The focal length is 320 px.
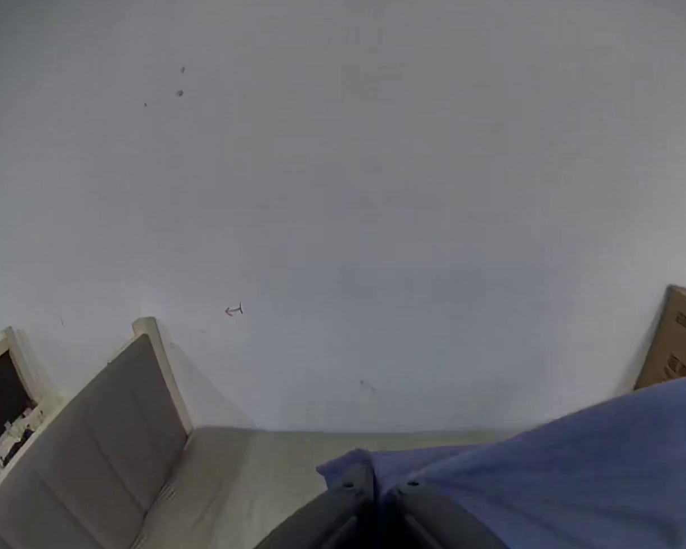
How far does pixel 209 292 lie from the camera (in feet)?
2.535

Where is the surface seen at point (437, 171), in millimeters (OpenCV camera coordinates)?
(195, -227, 650)

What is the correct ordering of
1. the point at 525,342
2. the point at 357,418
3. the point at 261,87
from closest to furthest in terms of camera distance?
the point at 261,87
the point at 525,342
the point at 357,418

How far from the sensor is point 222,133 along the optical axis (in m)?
0.660

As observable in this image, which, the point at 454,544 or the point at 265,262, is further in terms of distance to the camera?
the point at 265,262

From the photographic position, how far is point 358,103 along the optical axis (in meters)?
0.623

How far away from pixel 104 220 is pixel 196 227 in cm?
31.0

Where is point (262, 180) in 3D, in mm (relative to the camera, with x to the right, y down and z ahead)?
(-177, -210, 687)

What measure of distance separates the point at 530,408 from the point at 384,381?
18.66 inches

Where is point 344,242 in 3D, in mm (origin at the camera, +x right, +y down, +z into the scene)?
(2, -72, 712)

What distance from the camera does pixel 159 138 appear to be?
66.8 centimetres

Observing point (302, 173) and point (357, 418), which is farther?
point (357, 418)

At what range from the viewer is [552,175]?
0.616m

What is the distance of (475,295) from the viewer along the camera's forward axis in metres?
0.720

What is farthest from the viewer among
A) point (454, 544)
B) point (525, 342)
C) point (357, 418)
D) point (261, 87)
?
point (357, 418)

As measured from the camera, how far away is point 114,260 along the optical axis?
30.24 inches

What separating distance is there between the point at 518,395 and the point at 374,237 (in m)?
0.618

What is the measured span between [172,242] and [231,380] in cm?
41.1

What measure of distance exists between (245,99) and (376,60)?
0.286 m

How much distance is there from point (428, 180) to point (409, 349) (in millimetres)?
409

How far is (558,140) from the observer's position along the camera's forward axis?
590 mm

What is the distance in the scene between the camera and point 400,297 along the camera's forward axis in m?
0.738

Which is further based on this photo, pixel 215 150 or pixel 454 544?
pixel 215 150
